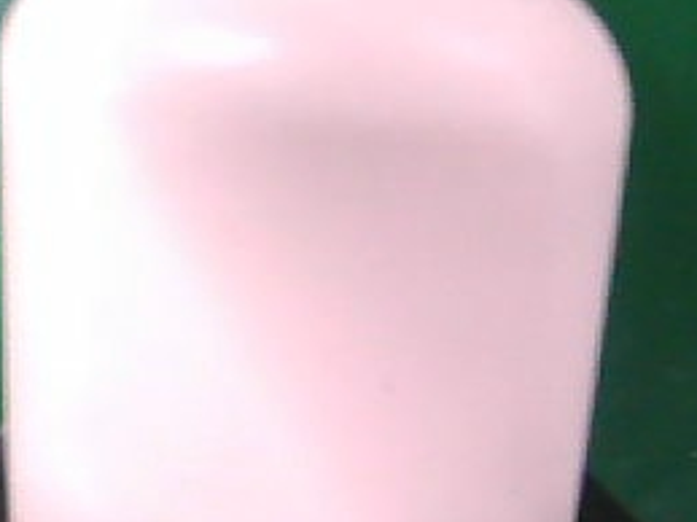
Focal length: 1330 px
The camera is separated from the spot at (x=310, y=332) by 8.6 cm.
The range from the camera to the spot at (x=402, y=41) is 8.2 cm.
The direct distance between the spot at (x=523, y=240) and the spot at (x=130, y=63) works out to 2.8 cm.
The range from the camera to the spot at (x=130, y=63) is 8.1 cm.
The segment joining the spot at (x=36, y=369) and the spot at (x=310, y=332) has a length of 2.0 cm.
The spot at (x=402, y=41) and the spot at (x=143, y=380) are 2.8 cm apart.
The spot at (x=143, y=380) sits 8.7 cm from the camera.
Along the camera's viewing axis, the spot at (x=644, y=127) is 23.5 cm out.
